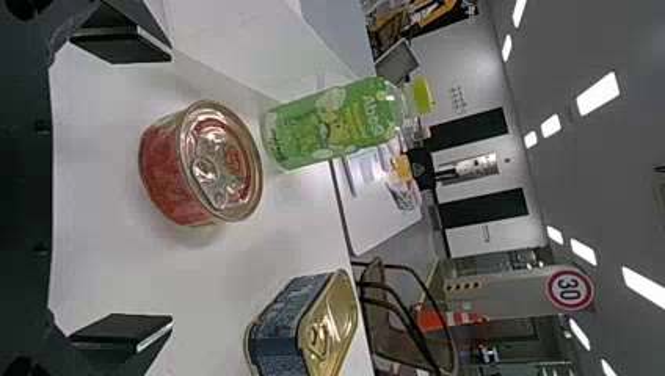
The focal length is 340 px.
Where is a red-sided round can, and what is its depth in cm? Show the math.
Pixel: (199, 160)
Edges: (176, 114), (226, 221)
Size in pixels = sqrt((226 - 176)^2 + (221 - 114)^2) = 118 px
Real size ≈ 6.6 cm
Depth = focal length * real size / size in pixels = 340 * 6.6 / 118 = 19.0 cm
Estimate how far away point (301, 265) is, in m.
0.33
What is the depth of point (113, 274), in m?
0.16
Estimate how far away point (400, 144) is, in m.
1.66
